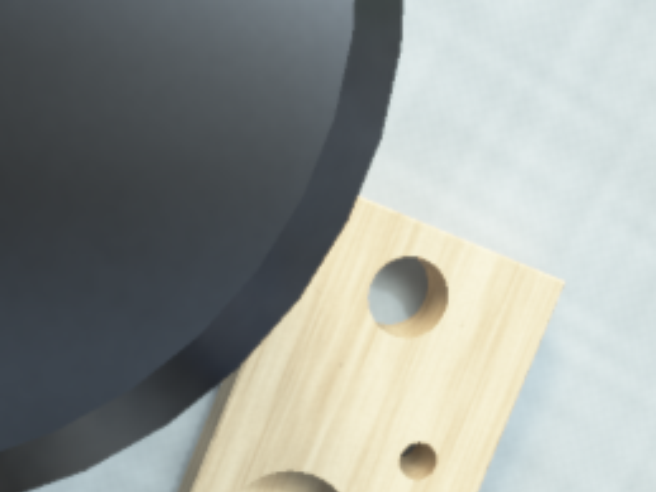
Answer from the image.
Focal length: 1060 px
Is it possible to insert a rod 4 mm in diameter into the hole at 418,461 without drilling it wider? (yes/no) Yes.
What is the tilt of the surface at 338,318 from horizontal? 0 degrees.
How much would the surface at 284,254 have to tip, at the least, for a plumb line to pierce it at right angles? 44 degrees.
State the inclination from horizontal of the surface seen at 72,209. 0 degrees.
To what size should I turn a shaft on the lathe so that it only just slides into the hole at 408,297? 14 mm.
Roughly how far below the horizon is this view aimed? 78 degrees.
